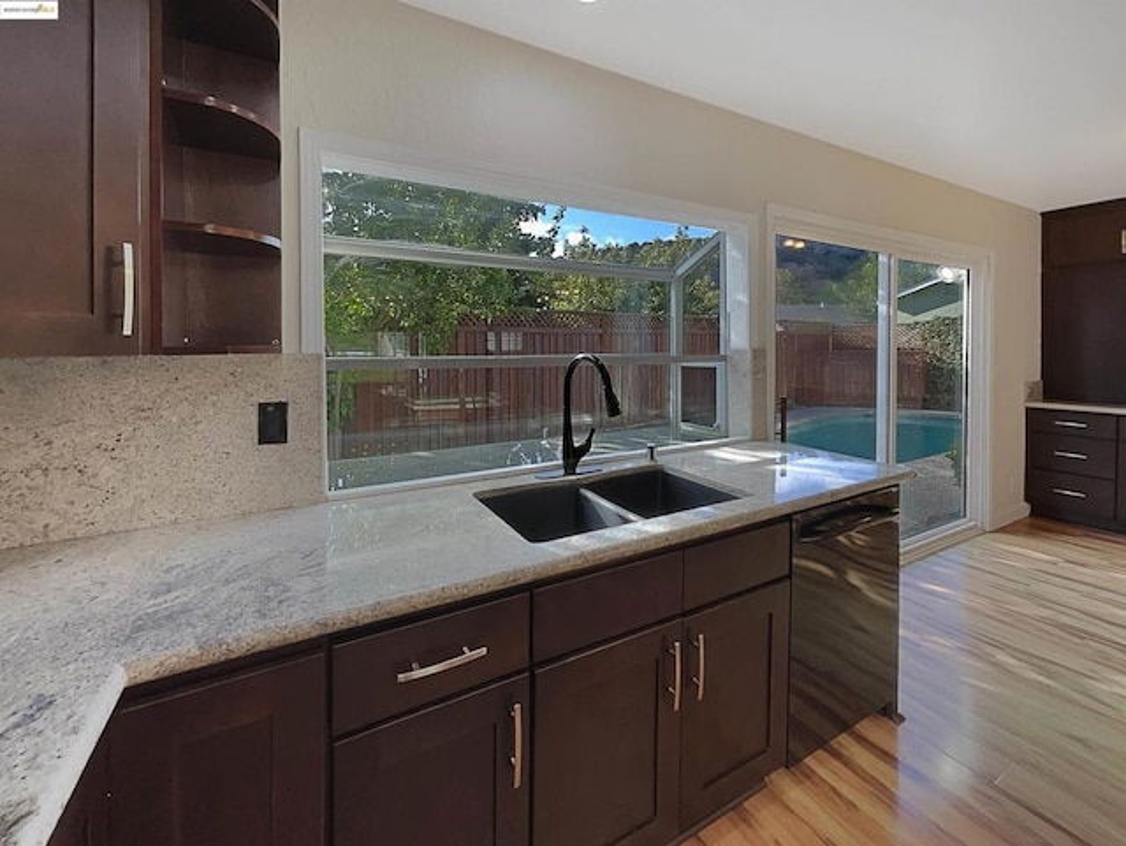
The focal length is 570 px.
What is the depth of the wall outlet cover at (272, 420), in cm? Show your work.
Edges: (272, 401), (272, 444)
Actual size: about 12.7 cm
Apparent size = 444 - 401 = 43 px
Distance = focal length * actual size / apparent size = 570 * 12.7 / 43 = 168.3 cm
